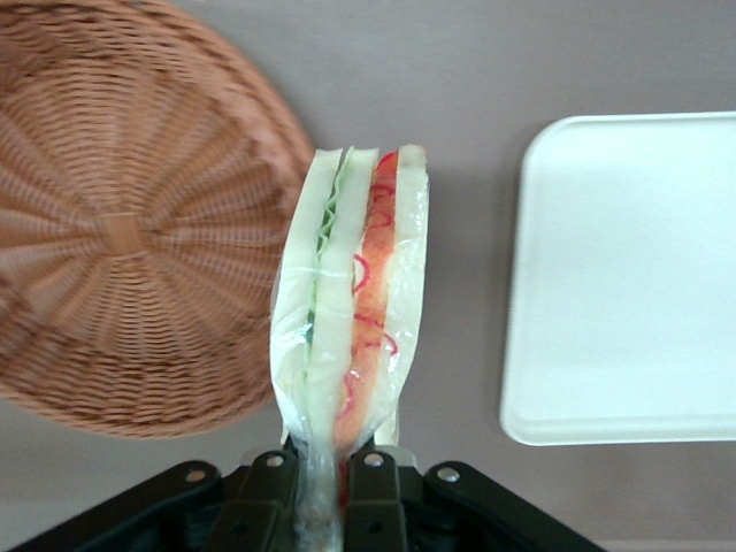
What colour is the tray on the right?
The tray is white.

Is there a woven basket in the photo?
Yes, there is a woven basket on the left.

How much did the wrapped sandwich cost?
I can't tell the sandwich's price from the photo.

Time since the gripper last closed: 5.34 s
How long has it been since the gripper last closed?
5.34 s

Find out if the sandwich located at [352, 299] is farther than 11 centimeters from the camera
Yes or no?
yes

